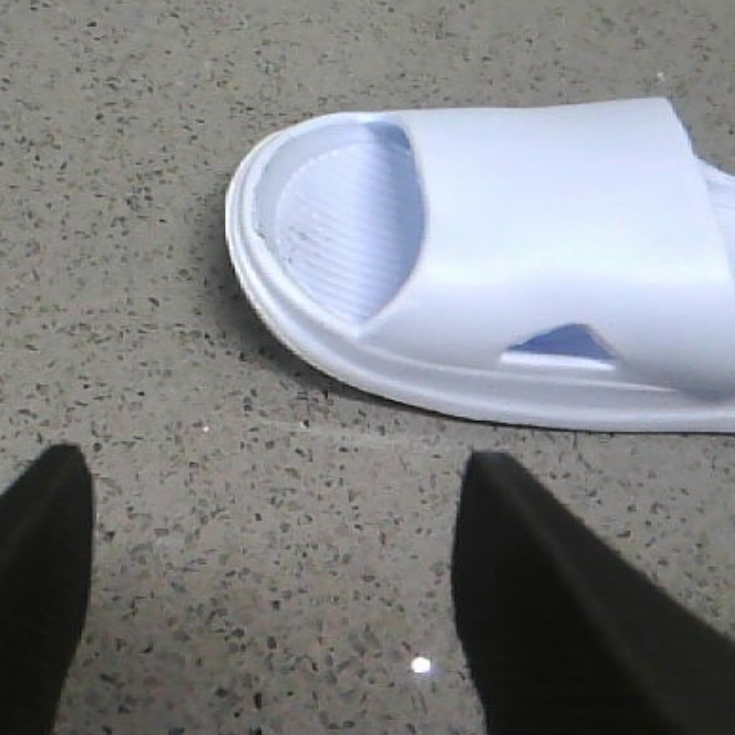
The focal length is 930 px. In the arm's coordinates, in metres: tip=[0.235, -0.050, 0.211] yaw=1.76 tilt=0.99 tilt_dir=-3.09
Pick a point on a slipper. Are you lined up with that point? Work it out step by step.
Slipper: pixel (550, 268)
Spot straight below the gripper: (161, 683)
Error right in the picture ≈ 0.081 m
Error up in the picture ≈ 0.090 m
Picture right, in the arm's axes = (cos(yaw), sin(yaw)) = (cos(1.76), sin(1.76)) = (-0.188, 0.982)
Picture up, in the arm's axes = (-sin(yaw), cos(yaw)) = (-0.982, -0.188)
Move = error right × picture right + error up × picture up = 0.081 × (-0.188, 0.982) + 0.090 × (-0.982, -0.188) = (-0.104, 0.063) m
Goal = tip + move = (0.235, -0.050) + (-0.104, 0.063) = (0.131, 0.013) m
Length of the move = √((-0.104)² + 0.063²) = 0.122 m
Lined up (within 0.02 m)? 0.122 ≥ 0.02, so no
